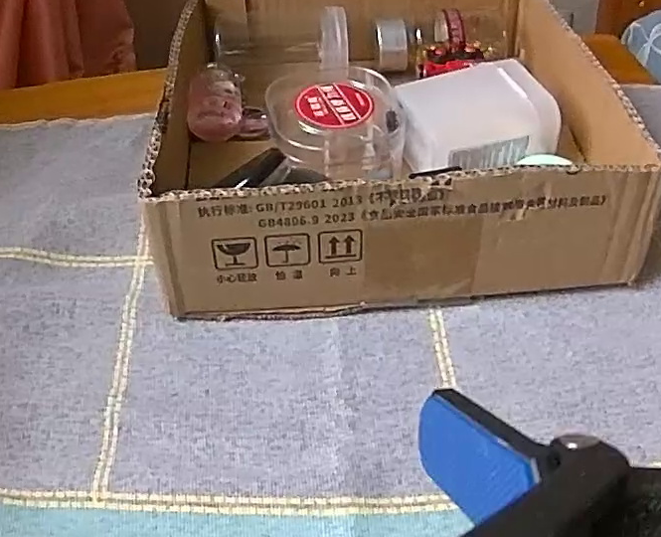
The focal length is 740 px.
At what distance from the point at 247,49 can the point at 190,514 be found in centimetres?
35.0

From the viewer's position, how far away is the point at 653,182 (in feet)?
1.083

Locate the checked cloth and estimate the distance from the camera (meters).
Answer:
[288,358], 0.351 meters

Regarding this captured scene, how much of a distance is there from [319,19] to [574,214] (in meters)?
0.242

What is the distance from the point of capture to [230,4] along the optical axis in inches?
19.68

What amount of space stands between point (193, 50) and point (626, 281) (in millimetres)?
305

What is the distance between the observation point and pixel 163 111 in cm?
37.4

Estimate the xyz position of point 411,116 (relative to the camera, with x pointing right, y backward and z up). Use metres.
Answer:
(0.045, -0.400, 0.082)

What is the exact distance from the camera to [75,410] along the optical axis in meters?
0.323

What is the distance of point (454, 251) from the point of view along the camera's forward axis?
34.7 cm

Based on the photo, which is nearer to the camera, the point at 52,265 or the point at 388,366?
the point at 388,366

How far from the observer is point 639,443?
12.29 inches

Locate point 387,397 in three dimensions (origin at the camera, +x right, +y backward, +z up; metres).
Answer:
(0.027, -0.334, -0.058)

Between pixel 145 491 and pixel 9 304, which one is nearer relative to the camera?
pixel 145 491

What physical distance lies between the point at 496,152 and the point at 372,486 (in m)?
0.190

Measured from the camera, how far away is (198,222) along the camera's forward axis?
1.057ft

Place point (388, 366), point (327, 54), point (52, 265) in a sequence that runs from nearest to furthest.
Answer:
point (388, 366) < point (52, 265) < point (327, 54)

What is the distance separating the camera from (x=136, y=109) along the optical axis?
20.08 inches
